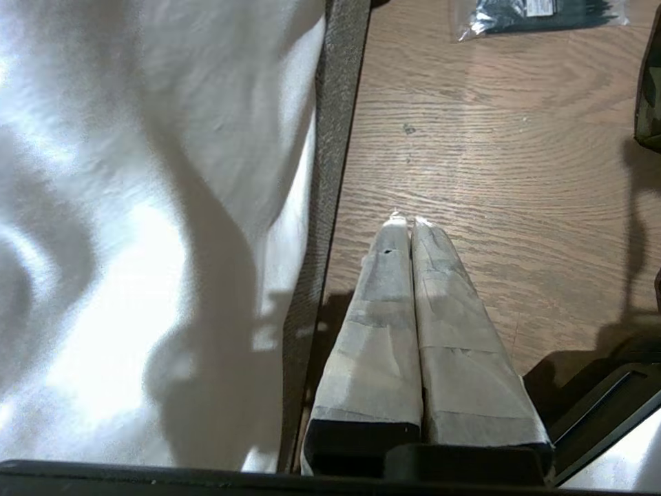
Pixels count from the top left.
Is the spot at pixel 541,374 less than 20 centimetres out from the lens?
nope
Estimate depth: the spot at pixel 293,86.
Estimated at 21.0 centimetres.
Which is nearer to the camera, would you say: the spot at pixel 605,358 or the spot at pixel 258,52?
That would be the spot at pixel 258,52.
